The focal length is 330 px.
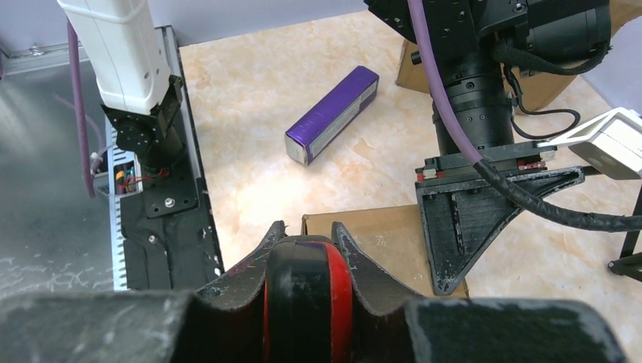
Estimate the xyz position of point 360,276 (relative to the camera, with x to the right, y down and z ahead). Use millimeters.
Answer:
(10, 24, 86)

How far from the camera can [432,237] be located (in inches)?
9.26

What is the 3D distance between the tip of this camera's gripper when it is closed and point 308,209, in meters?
0.317

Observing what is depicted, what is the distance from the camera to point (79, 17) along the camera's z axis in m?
0.271

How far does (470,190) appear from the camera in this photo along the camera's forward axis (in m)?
0.223

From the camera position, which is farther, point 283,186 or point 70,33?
point 283,186

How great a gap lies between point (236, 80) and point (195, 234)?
0.288 meters

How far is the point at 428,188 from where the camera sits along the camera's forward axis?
8.78 inches

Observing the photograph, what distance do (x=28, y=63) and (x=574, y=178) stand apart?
0.805 metres

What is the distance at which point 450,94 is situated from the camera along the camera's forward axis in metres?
0.249

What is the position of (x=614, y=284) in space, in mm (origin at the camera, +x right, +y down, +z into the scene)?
(386, 133, 426)

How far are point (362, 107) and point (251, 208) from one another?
0.799 feet

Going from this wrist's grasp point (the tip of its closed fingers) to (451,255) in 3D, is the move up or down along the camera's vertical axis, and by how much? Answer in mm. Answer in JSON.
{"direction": "down", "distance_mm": 31}

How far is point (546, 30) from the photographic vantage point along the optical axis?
8.72 inches

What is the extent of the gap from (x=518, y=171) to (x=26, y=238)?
56.5 cm

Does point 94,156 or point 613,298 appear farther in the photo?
point 94,156

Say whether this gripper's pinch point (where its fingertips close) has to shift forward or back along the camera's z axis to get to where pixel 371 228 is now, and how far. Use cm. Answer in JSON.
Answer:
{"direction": "forward", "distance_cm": 11.2}

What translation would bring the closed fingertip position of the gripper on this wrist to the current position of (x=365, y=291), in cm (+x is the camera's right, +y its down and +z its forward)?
(1.4, 0.4, -7.5)

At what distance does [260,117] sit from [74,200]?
293mm

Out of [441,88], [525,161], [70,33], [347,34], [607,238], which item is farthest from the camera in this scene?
[347,34]

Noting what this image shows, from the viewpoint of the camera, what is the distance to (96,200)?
0.455 metres

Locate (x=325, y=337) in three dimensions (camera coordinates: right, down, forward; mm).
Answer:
(1, 34, 71)

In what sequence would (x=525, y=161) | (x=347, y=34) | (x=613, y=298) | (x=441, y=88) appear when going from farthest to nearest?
(x=347, y=34), (x=613, y=298), (x=525, y=161), (x=441, y=88)

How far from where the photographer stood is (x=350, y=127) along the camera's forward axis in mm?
536

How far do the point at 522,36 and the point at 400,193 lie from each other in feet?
0.923

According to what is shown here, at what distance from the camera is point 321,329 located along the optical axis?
7.1 centimetres

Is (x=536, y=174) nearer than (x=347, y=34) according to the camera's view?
Yes
